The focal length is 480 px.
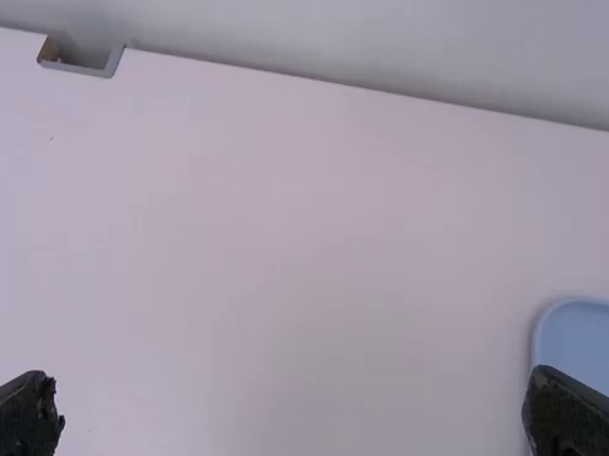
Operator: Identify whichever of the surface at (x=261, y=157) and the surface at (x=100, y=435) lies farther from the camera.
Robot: Of the pair the surface at (x=261, y=157) and the surface at (x=100, y=435), the one farther out is the surface at (x=261, y=157).
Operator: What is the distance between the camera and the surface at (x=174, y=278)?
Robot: The depth of the surface at (x=174, y=278) is 315 millimeters.
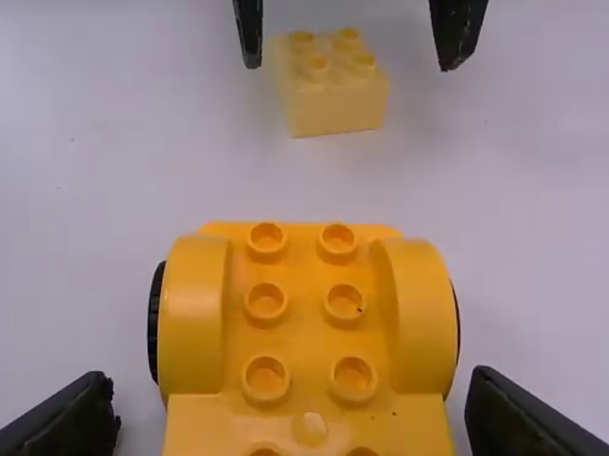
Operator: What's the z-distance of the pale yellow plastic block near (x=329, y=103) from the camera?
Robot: The distance from the camera to the pale yellow plastic block near (x=329, y=103) is 162 millimeters.
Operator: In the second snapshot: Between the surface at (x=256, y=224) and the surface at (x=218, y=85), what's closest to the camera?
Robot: Checking the surface at (x=256, y=224) against the surface at (x=218, y=85), the one with less depth is the surface at (x=256, y=224).
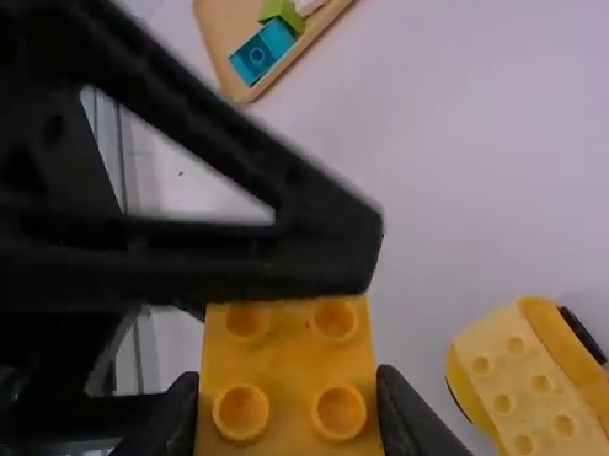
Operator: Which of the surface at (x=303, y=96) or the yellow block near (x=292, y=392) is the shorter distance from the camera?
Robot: Between the surface at (x=303, y=96) and the yellow block near (x=292, y=392), the one more in the foreground is the yellow block near (x=292, y=392).
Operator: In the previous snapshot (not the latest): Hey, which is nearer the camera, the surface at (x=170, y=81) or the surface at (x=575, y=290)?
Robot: Comparing the surface at (x=170, y=81) and the surface at (x=575, y=290), the smaller distance from the camera belongs to the surface at (x=575, y=290).
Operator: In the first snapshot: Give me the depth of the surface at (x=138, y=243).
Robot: The photo places the surface at (x=138, y=243) at a depth of 321 millimeters.
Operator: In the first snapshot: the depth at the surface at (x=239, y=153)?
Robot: Looking through the camera, the surface at (x=239, y=153) is about 350 millimeters away.
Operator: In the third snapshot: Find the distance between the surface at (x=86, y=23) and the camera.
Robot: The camera sees the surface at (x=86, y=23) at a depth of 77 millimeters.
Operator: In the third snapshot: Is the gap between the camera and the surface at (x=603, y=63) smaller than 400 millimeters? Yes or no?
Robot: Yes
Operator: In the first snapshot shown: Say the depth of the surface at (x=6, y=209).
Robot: In camera coordinates, the surface at (x=6, y=209) has a depth of 325 millimeters.
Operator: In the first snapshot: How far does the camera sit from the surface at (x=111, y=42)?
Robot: In camera coordinates, the surface at (x=111, y=42) has a depth of 406 millimeters.
